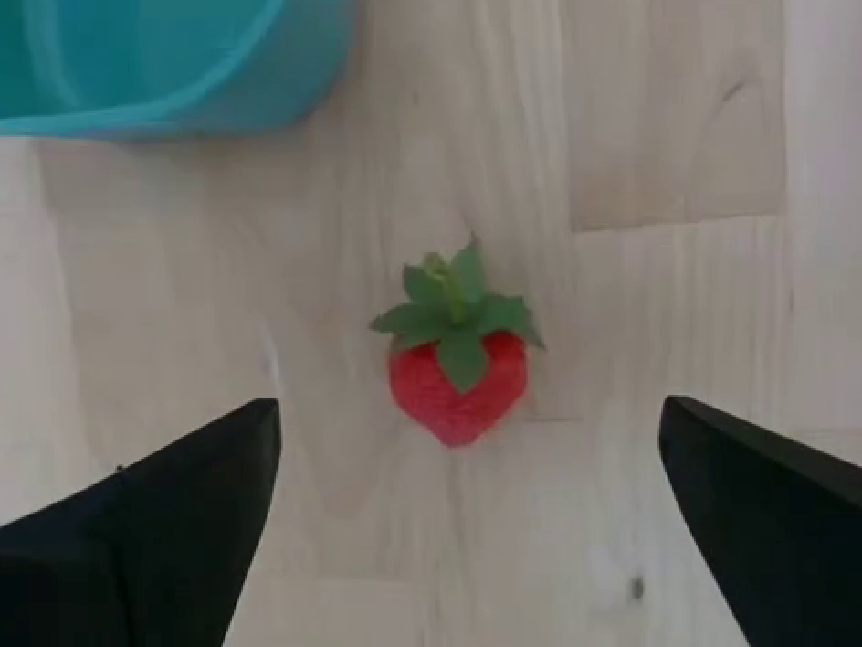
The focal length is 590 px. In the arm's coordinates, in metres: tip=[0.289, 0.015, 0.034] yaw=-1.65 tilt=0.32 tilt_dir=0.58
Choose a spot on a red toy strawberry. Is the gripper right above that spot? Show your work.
Red toy strawberry: pixel (453, 371)
Where the gripper would land: (475, 404)
Error right in the picture ≈ -0.004 m
Error up in the picture ≈ 0.007 m
Picture right, in the arm's axes = (cos(yaw), sin(yaw)) = (cos(-1.65), sin(-1.65)) = (-0.079, -0.997)
Picture up, in the arm's axes = (-sin(yaw), cos(yaw)) = (0.997, -0.079)
Move = error right × picture right + error up × picture up = -0.004 × (-0.079, -0.997) + 0.007 × (0.997, -0.079) = (0.007, 0.003) m
Target = tip + move = (0.289, 0.015) + (0.007, 0.003) = (0.296, 0.018) m
Distance to move = √(0.007² + 0.003²) = 0.008 m
Lined up (within 0.02 m)? 0.008 < 0.02, so yes
